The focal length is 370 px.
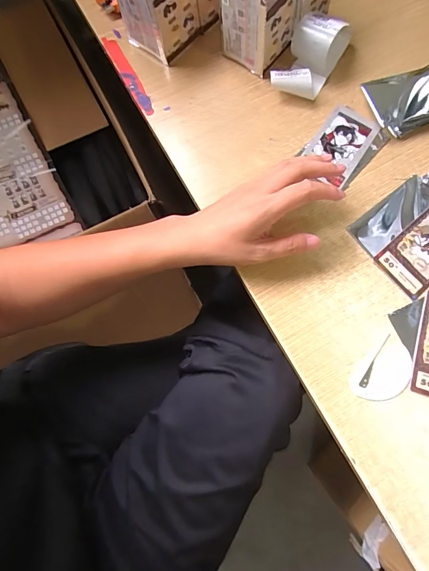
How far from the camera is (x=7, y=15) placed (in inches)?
35.73

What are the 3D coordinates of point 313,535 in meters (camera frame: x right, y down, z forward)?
(0.284, 0.680, 1.008)

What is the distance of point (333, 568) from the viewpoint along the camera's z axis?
950 millimetres

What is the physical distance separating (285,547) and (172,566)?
797 millimetres

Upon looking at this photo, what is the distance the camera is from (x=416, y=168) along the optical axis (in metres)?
0.432

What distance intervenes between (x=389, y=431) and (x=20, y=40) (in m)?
1.116

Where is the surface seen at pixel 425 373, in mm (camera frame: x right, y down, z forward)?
(227, 92, 369)

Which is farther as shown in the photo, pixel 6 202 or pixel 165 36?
pixel 6 202

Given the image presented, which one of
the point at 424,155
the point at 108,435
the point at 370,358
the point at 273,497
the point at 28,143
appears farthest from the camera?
the point at 273,497

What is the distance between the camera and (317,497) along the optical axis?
1.032m

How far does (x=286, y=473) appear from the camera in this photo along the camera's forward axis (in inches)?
42.65

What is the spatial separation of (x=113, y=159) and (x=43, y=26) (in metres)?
0.344

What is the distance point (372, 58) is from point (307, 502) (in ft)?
3.575

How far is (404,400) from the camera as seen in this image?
36.6 centimetres

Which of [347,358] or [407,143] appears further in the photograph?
[407,143]

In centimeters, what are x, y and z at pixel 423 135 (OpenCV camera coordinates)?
(27.8, -19.7, 44.3)

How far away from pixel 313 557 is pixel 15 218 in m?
1.152

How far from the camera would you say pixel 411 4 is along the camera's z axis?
506 mm

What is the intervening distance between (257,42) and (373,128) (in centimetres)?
18.2

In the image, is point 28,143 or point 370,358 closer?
point 370,358

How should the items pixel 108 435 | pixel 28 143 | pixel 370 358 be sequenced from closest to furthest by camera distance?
pixel 370 358 < pixel 108 435 < pixel 28 143

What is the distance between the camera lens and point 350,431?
0.366 metres

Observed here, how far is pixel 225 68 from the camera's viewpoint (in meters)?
0.499
